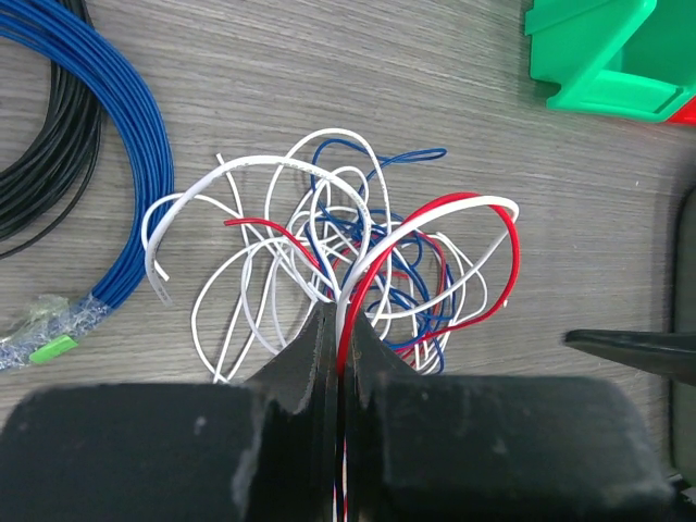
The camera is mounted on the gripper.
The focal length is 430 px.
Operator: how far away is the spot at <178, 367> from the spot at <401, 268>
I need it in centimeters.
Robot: 12.9 centimeters.
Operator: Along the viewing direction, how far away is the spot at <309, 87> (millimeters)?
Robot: 217 millimeters.
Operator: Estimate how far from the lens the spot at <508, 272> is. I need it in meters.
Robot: 0.298 meters.
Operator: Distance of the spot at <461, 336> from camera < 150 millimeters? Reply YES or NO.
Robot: NO.
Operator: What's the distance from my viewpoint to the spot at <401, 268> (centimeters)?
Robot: 24.8 centimeters.
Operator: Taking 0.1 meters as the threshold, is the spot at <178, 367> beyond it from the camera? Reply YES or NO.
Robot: YES.
